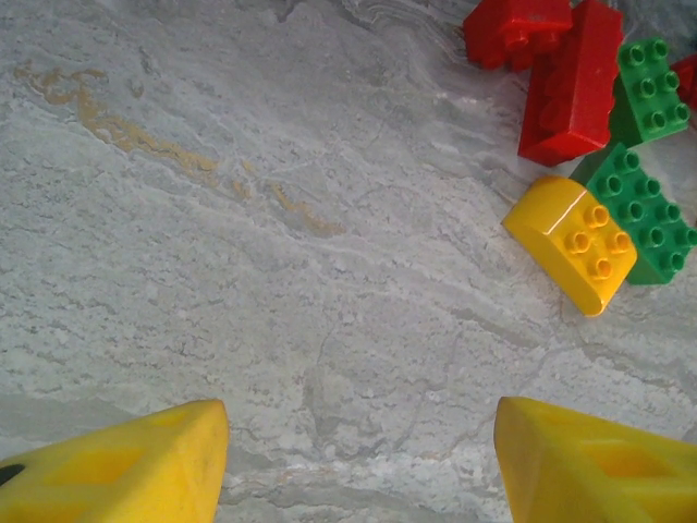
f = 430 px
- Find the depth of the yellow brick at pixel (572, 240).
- Approx. 17.8 centimetres.
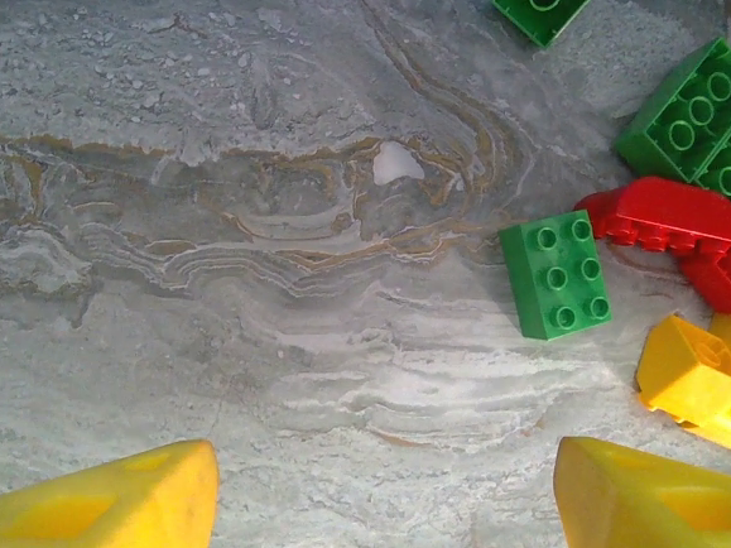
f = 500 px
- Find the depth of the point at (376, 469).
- Approx. 19.7 centimetres.
